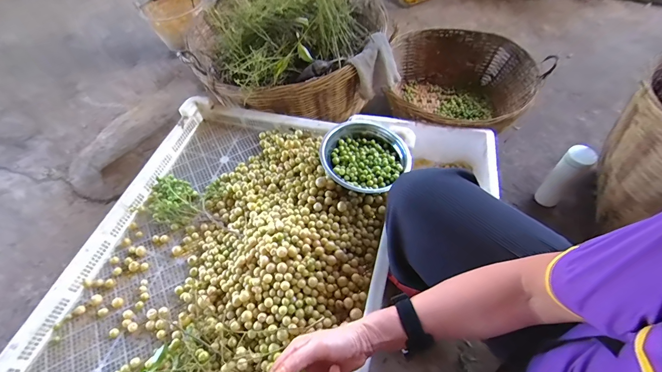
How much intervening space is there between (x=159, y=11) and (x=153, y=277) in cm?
131.7

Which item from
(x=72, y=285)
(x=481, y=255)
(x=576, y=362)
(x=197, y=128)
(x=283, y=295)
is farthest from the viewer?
(x=197, y=128)

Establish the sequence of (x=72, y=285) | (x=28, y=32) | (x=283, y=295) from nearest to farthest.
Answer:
(x=283, y=295), (x=72, y=285), (x=28, y=32)

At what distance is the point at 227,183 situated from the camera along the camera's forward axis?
0.721 meters

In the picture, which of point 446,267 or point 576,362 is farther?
point 446,267

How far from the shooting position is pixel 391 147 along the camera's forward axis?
0.689 m

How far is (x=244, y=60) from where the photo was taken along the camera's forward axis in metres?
0.791

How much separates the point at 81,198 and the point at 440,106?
127.4cm

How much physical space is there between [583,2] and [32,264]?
196.8cm

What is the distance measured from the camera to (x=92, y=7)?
170.8 cm

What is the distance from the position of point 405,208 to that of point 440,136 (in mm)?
549

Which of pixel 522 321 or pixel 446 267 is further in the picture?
pixel 446 267

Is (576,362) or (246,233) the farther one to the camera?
(246,233)

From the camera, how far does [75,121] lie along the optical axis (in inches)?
50.06

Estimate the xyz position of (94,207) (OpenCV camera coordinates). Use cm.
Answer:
(-78.5, 7.0, 106.5)

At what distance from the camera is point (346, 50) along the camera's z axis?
2.625 ft

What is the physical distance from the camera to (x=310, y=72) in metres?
0.788

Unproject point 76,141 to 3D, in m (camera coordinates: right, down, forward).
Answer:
(-0.972, -0.169, 1.223)

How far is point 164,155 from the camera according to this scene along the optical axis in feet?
2.466

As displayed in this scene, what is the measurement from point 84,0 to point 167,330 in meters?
2.032

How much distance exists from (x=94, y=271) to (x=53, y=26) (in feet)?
5.615

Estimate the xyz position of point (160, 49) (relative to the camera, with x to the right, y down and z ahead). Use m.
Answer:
(-0.810, -0.646, 1.517)

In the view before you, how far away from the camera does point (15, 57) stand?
1526 mm
